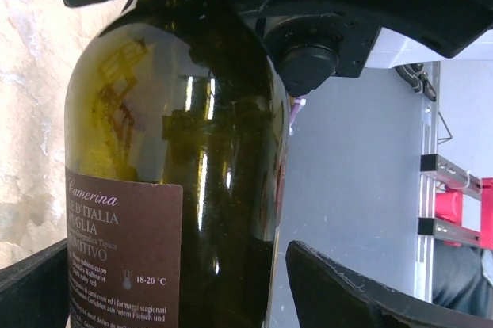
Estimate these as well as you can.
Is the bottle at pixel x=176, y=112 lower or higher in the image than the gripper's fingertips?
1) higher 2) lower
1
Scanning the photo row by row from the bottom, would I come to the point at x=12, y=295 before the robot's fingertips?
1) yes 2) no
1
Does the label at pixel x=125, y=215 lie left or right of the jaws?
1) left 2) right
1
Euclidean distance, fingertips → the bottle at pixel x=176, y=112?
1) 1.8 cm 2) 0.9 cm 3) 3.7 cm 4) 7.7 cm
4
